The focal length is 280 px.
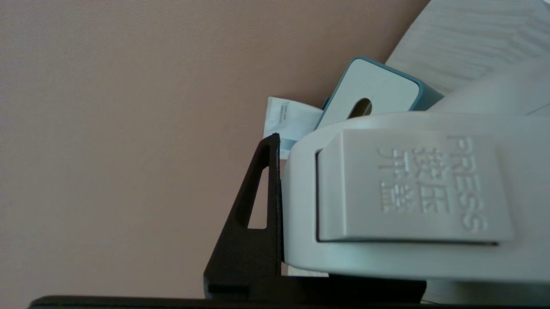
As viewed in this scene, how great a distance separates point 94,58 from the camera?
11.50 inches

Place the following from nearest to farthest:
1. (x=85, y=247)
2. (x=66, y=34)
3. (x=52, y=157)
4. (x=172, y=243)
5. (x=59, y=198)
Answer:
(x=66, y=34)
(x=52, y=157)
(x=59, y=198)
(x=85, y=247)
(x=172, y=243)

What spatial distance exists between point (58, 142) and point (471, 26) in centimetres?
51.1

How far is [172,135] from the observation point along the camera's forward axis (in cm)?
37.9

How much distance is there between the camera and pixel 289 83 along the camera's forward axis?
1.314 ft

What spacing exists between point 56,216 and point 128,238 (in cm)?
11.0

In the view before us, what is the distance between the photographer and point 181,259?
1.782 ft

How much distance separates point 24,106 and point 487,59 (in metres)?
0.51

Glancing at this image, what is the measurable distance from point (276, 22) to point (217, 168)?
0.23m

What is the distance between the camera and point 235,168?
0.46 meters

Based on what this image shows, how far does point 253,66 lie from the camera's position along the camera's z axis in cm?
36.5

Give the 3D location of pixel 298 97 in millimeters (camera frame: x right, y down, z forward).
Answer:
(33, -92, 420)

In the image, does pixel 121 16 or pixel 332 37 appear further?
pixel 332 37

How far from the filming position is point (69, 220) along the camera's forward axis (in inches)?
15.67

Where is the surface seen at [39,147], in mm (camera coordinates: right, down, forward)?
(-278, -12, 324)

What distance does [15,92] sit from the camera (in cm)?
28.3

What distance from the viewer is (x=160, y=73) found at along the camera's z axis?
12.83 inches

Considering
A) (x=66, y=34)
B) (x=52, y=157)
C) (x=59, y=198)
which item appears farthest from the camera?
(x=59, y=198)

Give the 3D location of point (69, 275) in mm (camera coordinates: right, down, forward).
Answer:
(-346, 196, 461)

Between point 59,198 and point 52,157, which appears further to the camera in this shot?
point 59,198

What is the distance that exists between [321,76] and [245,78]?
11.6cm

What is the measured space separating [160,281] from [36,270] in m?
0.21

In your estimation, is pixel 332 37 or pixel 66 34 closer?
pixel 66 34
